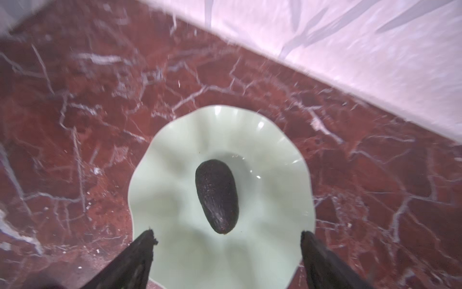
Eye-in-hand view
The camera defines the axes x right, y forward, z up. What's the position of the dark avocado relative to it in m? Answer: (-0.012, 0.208, -0.049)
